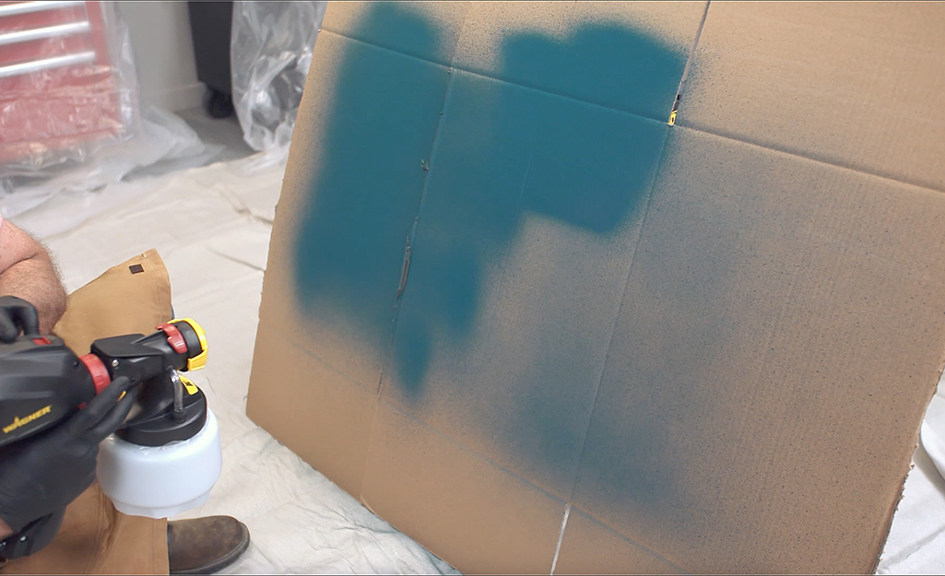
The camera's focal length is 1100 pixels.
Question: Distance to the leather work boot at pixel (205,544) exceeds distance to the white paint container at pixel (160,473) by how much?
(a) 0.5 m (b) 0.2 m
Answer: a

Question: In this picture, how far from the camera is pixel (770,140)?
(a) 5.5 m (b) 1.3 m (c) 2.7 m (d) 0.7 m
Answer: b

Question: quick q: pixel (880,456) under 0.6 m from the cam?
(a) Yes (b) No
Answer: b

Question: If I'm looking through this camera, how far away is pixel (689,378)?
(a) 1.4 m (b) 2.7 m
Answer: a

Question: Could you tell me how far apart the leather work boot at pixel (205,544) and the white paint container at pixel (160,473) really are?
(a) 0.5 m (b) 0.2 m
Answer: a

Question: How far away does pixel (777,310) sit from the point where this was shot?
(a) 1.3 m (b) 0.6 m
Answer: a

Question: Determine the distance from pixel (880,456) to pixel (770,140).
(a) 1.3 m (b) 0.4 m (c) 0.7 m
Answer: b

